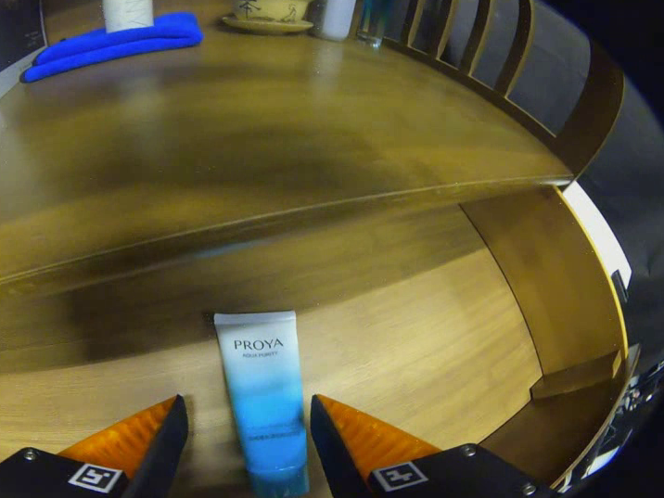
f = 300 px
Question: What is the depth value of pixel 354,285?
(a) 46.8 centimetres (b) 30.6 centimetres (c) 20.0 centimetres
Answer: (c) 20.0 centimetres

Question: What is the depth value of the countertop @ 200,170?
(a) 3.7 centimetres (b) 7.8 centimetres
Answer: (b) 7.8 centimetres

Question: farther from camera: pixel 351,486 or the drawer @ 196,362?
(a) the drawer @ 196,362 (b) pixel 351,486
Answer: (a) the drawer @ 196,362

